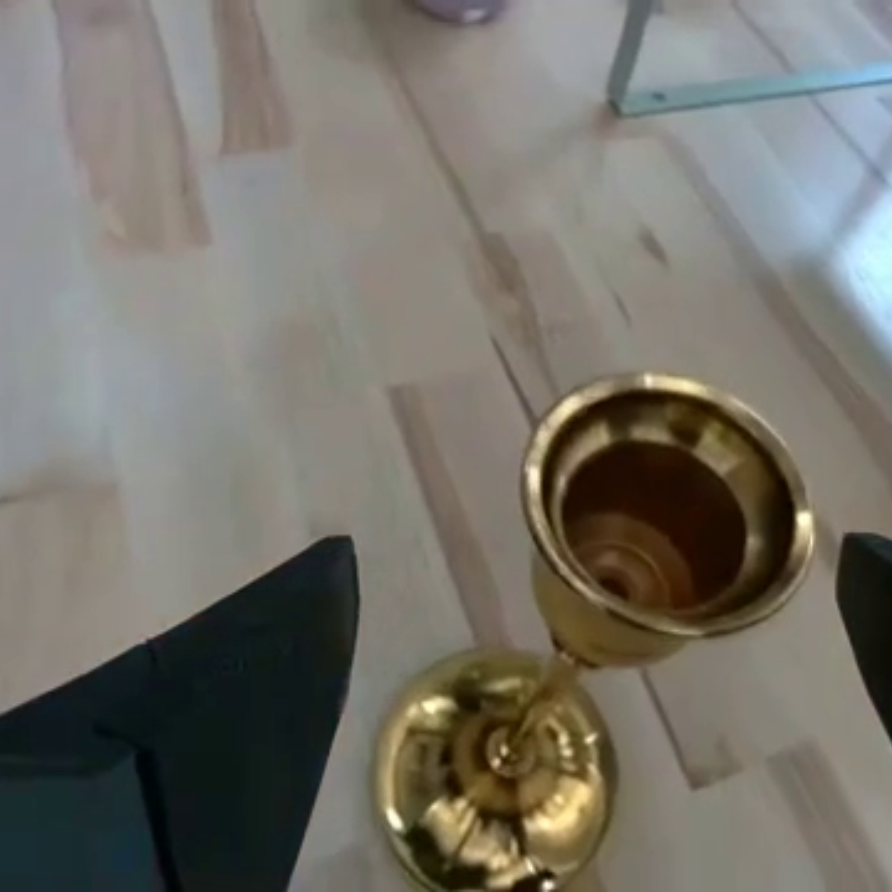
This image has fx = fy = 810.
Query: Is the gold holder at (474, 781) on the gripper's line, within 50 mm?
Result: No
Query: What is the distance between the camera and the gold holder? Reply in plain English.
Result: The image puts the gold holder at a depth of 207 mm.
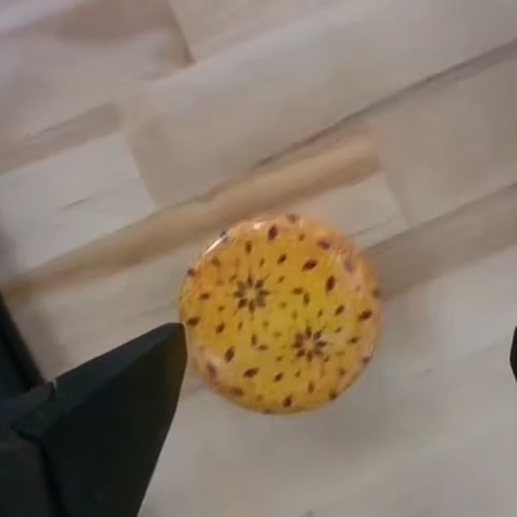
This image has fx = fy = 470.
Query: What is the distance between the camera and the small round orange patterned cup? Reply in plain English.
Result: The image puts the small round orange patterned cup at a depth of 140 mm.
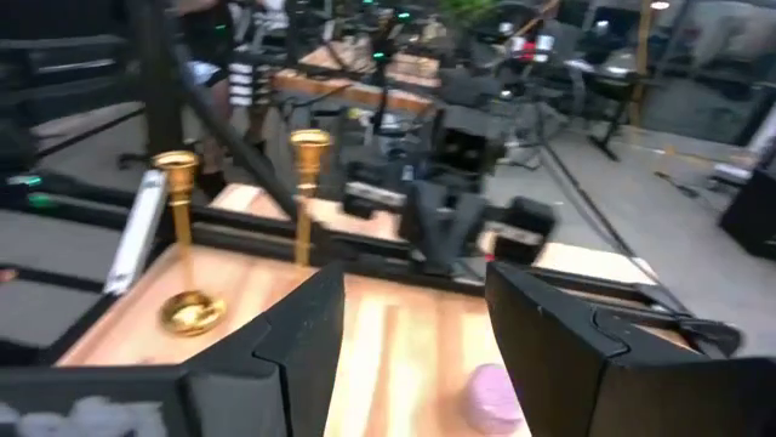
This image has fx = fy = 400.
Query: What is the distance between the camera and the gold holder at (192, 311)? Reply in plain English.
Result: The image puts the gold holder at (192, 311) at a depth of 434 mm.
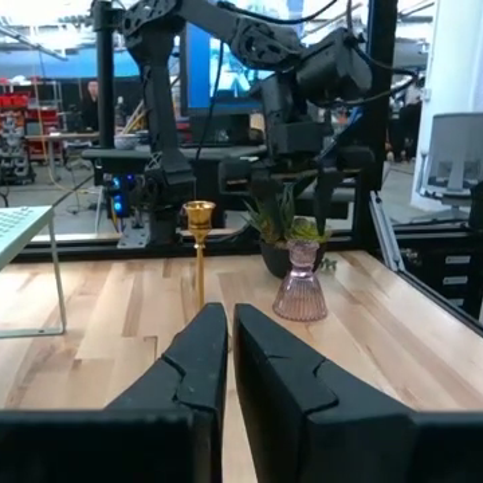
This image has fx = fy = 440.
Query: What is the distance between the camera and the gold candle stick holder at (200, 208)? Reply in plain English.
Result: The image puts the gold candle stick holder at (200, 208) at a depth of 404 mm.
